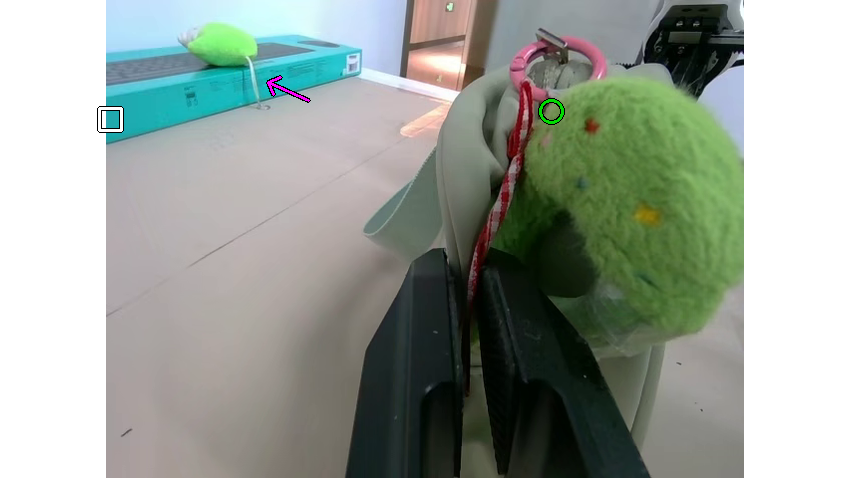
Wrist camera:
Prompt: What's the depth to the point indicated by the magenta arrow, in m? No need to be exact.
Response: 0.54

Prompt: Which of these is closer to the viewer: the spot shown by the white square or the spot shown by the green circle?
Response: spot shown by the green circle

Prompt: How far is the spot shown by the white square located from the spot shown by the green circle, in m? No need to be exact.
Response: 0.45

